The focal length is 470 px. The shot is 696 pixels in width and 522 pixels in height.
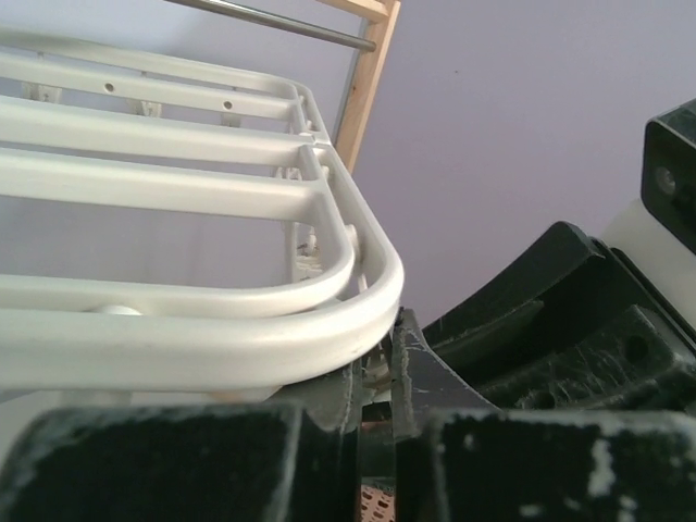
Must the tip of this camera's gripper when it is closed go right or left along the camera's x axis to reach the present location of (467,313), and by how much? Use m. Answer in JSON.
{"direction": "right", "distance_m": 0.035}

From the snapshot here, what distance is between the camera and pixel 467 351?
0.561 feet

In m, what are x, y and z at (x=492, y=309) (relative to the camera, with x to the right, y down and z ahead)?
(0.054, 0.018, 0.172)

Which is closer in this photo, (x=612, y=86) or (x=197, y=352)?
(x=197, y=352)

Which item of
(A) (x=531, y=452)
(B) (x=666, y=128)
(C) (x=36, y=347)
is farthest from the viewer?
(B) (x=666, y=128)

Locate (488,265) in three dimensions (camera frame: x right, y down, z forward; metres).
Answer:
(0.243, 0.009, 0.785)

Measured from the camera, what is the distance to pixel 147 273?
0.786m

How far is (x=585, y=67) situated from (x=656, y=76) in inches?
3.58

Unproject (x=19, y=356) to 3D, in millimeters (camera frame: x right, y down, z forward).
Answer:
(-58, 17, 87)

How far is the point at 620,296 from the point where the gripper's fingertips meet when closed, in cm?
8.6

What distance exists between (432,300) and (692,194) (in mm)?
743

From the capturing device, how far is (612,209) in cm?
64.5

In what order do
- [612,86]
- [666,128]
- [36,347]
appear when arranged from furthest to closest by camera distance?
[612,86] → [666,128] → [36,347]

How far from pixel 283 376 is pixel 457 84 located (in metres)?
0.750

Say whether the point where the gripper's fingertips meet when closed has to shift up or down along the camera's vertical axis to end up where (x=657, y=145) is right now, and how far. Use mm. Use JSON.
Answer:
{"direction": "up", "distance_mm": 56}

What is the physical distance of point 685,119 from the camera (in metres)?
0.136

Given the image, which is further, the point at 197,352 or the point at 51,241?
the point at 51,241

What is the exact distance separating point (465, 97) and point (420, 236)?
25.5 centimetres

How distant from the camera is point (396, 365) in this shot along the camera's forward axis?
0.097 m

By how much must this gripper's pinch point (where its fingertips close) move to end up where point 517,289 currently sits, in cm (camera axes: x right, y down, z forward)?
(5.3, -0.8, 2.1)

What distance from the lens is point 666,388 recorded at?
0.414 ft

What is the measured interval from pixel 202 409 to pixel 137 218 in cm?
74.7

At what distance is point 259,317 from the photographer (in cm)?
10.5

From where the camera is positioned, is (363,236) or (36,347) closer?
(36,347)

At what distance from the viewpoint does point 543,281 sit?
165 mm

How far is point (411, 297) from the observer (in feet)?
2.953
